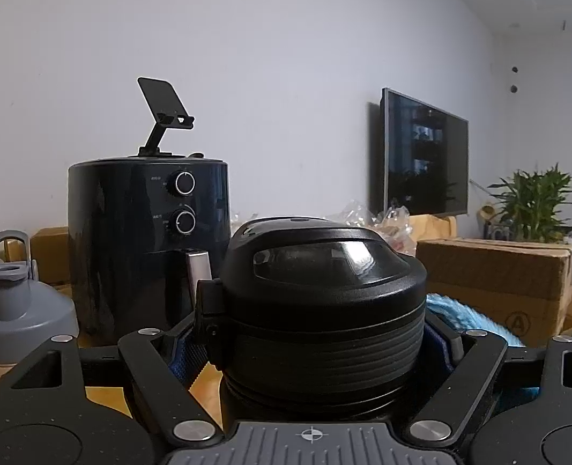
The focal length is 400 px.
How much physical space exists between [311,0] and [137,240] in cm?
119.7

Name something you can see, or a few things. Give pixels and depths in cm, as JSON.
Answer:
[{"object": "dark air fryer", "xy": [148, 245], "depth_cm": 54.6}, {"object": "black container", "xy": [322, 320], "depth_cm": 9.6}]

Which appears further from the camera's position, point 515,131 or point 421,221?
point 515,131

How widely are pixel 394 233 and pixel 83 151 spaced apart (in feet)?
2.40

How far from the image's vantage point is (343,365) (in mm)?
98

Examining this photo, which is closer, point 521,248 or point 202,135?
point 521,248

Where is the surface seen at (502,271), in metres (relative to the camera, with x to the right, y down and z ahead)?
(0.299, 0.056, 0.496)

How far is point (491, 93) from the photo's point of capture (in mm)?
2710

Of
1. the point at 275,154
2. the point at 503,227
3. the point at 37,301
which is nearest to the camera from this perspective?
the point at 37,301

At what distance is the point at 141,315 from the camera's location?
0.55 m

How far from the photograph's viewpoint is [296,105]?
1321mm

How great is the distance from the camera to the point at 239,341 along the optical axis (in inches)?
4.15

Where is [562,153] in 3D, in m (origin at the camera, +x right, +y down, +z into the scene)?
(2.250, -0.634, 2.649)

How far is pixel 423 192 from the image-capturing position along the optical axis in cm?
184.9

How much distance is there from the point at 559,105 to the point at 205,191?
10.687 ft

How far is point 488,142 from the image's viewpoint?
8.744 feet

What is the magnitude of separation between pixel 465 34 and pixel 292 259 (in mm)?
2864

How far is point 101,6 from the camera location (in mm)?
817
